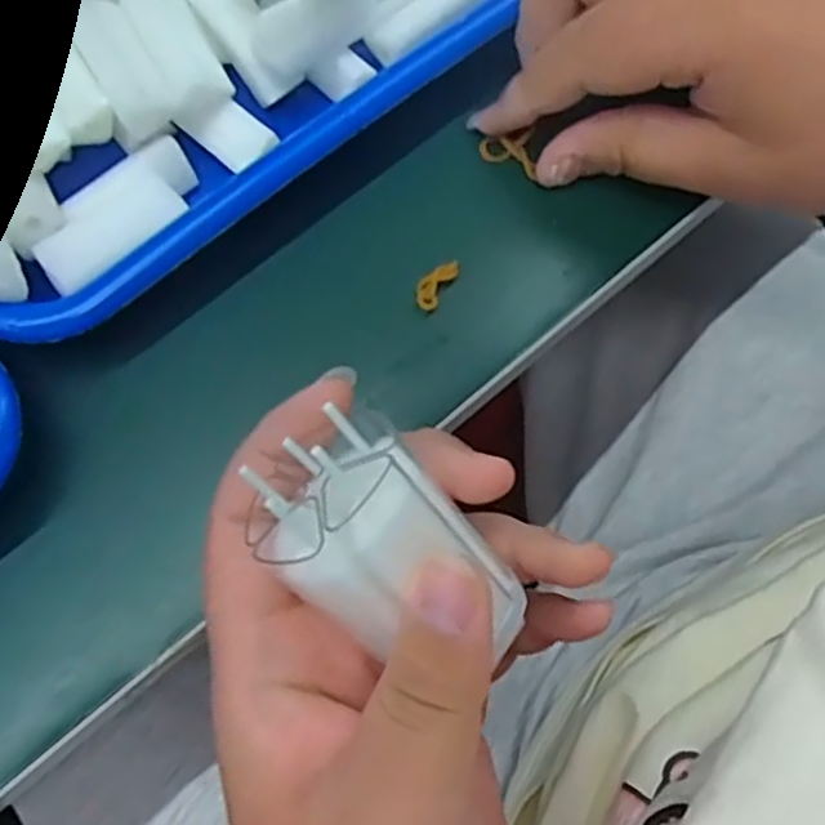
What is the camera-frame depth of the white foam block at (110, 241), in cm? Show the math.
Edges: (45, 276), (168, 184)
True size across the line of sight ≈ 4.6 cm
Apparent size = √((168 − 45)² + (276 − 184)²) = 154 px
Focal length ≈ 810 px
Distance from the camera = focal length × true size ÷ apparent size = 810 × 4.6 ÷ 154 = 24.2 cm
